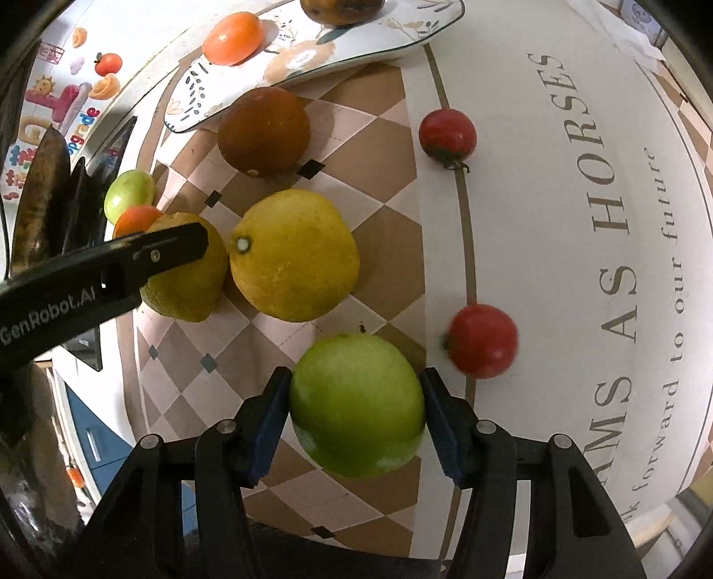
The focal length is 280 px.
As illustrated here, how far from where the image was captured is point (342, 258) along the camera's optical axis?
10.1 cm

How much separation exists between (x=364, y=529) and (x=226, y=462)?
13.2cm

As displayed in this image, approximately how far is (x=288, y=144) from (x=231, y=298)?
0.097 meters

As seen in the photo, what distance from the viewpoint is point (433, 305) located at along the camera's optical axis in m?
0.123

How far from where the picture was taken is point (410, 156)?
12.6cm

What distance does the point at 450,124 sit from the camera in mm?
97

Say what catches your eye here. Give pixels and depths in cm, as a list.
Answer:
- cherry tomato [484,341]: 9.2 cm
- green apple [357,403]: 8.3 cm

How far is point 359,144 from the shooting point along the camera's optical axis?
5.32 inches

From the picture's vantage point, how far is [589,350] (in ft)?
0.319

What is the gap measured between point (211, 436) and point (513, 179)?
163 millimetres

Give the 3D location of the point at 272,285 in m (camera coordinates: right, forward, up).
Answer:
(-0.028, 0.092, 0.006)

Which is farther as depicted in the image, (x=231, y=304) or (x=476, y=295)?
(x=231, y=304)

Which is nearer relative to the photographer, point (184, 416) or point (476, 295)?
point (476, 295)

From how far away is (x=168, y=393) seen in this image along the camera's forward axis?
185 millimetres

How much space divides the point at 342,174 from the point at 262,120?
0.176 ft

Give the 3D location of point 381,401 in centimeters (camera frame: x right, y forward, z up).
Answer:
(0.8, 8.4, -3.2)

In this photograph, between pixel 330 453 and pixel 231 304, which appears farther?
pixel 231 304

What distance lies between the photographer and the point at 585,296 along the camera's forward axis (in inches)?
3.88
